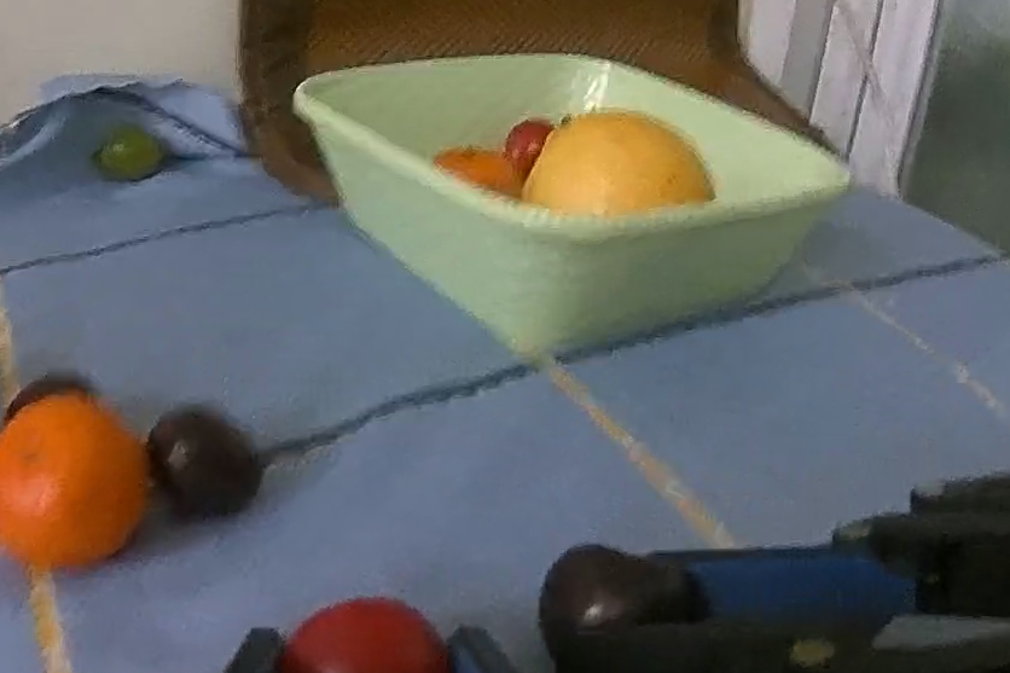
Q: A vertical line sweeps across the photo from left to right. Which does it reach last, the large yellow fruit at pixel column 617, row 168 or the dark fruit at pixel column 203, row 464?
Options: the large yellow fruit | the dark fruit
A: the large yellow fruit
Q: If the image is given a quarter turn clockwise, would the large yellow fruit at pixel column 617, row 168 end up below or above the dark fruit at pixel column 203, row 464?
Options: below | above
A: below
Q: If objects were handed over in order from the top of the image to the bottom, which of the large yellow fruit at pixel column 617, row 168 or the dark fruit at pixel column 203, row 464 would be handed over first?
Options: the large yellow fruit | the dark fruit
A: the large yellow fruit
